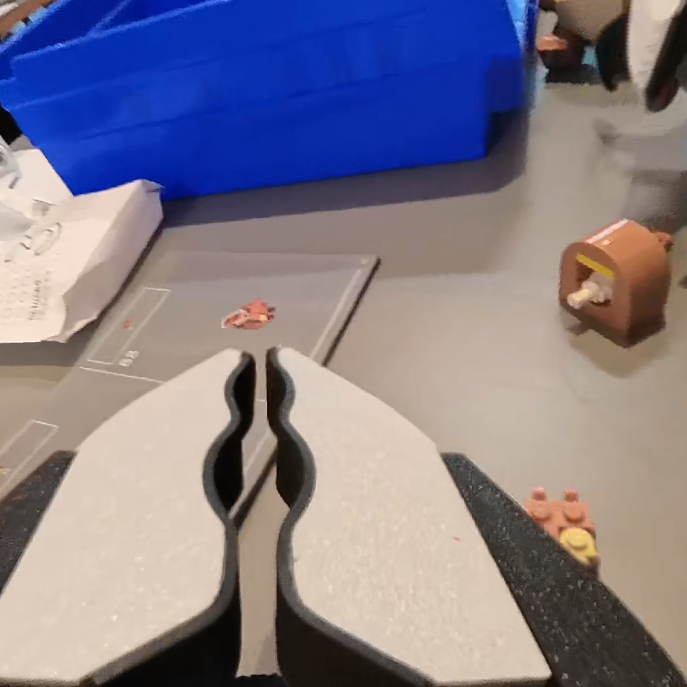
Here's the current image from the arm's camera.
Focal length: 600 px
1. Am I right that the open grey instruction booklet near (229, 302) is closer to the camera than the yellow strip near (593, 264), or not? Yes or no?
no
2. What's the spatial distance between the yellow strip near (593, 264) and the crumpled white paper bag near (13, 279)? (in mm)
Looks like 282mm.
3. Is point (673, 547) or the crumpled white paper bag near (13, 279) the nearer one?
That's point (673, 547).
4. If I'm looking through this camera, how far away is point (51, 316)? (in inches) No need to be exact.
Depth: 11in.
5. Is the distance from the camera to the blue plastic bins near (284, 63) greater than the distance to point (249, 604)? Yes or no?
yes
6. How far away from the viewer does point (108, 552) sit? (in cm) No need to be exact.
Around 7cm.
